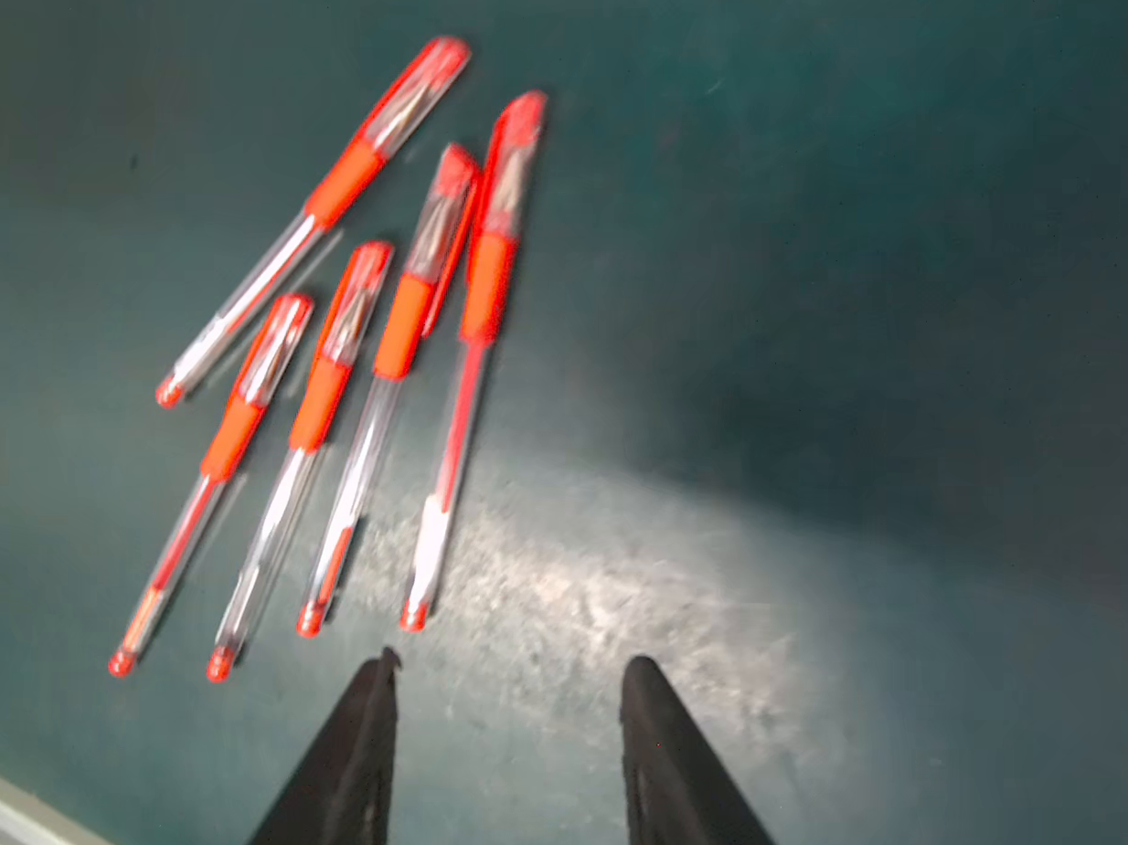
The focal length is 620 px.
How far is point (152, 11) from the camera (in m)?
0.22
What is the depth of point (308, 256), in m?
0.20
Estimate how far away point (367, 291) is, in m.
0.19
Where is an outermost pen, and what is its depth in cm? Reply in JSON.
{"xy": [522, 120], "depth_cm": 17.7}
